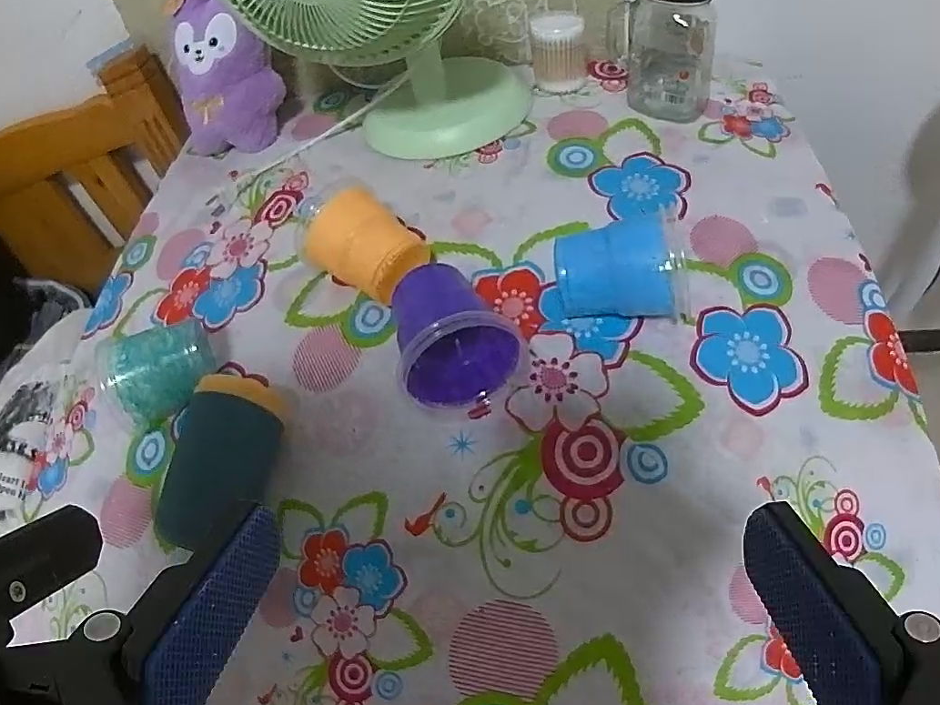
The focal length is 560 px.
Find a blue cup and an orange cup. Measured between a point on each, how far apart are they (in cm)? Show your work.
Blue cup: at (629, 268), depth: about 32.8 cm
Orange cup: at (360, 244), depth: about 36.9 cm
Gap across the image: about 17.5 cm
Depth gap = 36.9 - 32.8 = 4.1 cm
Straight-line distance = sqrt(gap across the image^2 + depth gap^2) = sqrt(17.5^2 + 4.1^2) = 18.0 cm
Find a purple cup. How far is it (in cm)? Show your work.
Pixel: (467, 362)
Opposite edges: (394, 291), (493, 393)
Size in the image = sqrt((493 - 394)^2 + (393 - 291)^2) = 142 px
True size: about 8.9 cm
Distance from the camera = focal length * true size / size in the image = 560 * 8.9 / 142 = 35.1 cm
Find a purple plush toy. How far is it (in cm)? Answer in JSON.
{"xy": [229, 83], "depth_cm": 49.3}
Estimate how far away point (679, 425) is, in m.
0.33
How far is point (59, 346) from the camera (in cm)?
60.6
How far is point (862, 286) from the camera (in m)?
0.36
